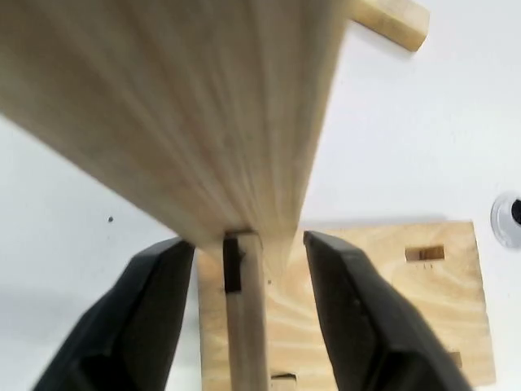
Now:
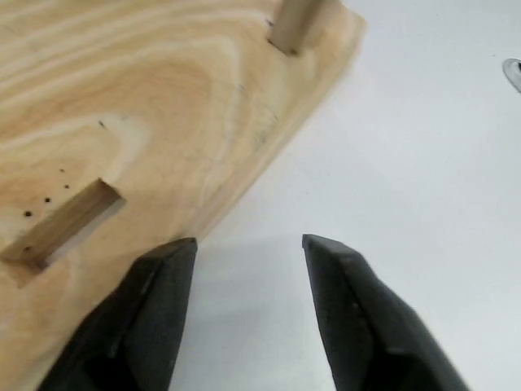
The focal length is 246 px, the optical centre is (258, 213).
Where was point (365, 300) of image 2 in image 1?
on the gripper
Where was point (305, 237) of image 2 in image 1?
on the gripper
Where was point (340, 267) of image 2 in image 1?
on the gripper
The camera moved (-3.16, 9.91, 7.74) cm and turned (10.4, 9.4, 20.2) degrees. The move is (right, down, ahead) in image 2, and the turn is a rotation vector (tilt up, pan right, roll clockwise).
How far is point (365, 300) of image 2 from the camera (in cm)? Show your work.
Same point in image 1: it moves with the camera, so can't triangulate
Depth ≈ 6.1 cm
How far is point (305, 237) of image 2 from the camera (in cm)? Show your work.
Same point in image 1: it moves with the camera, so can't triangulate
Depth ≈ 9.0 cm
